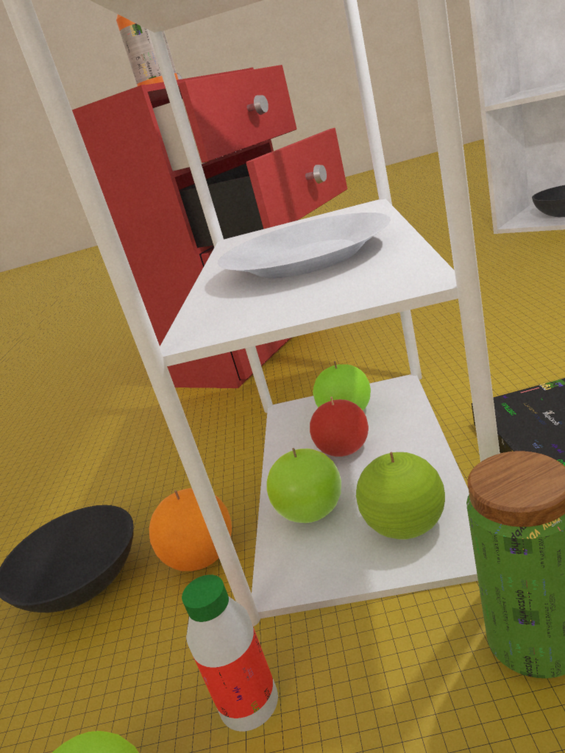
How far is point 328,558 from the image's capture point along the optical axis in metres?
0.56

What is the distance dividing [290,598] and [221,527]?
0.354 feet

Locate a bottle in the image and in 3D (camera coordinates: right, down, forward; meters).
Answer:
(229, 654), at (-0.036, 0.190, 0.400)

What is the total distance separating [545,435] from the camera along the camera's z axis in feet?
1.98

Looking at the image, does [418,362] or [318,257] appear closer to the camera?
[318,257]

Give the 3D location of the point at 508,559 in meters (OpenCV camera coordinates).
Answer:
(0.141, 0.114, 0.366)

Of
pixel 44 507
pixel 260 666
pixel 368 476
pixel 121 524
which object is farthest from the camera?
pixel 44 507

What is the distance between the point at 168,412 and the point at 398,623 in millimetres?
256

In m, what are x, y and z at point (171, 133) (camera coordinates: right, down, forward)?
(-0.157, -0.342, 0.823)

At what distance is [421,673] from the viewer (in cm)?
43.6

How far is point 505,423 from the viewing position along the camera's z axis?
0.64m

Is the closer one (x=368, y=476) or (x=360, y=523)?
(x=368, y=476)

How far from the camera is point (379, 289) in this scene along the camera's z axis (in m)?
0.43

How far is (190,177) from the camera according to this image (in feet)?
3.63

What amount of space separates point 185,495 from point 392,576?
8.48 inches

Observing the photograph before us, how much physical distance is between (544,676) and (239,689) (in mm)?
211

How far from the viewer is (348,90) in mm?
2839

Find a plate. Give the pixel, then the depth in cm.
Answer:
(304,245), 60.0 cm

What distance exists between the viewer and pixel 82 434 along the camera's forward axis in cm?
97.4
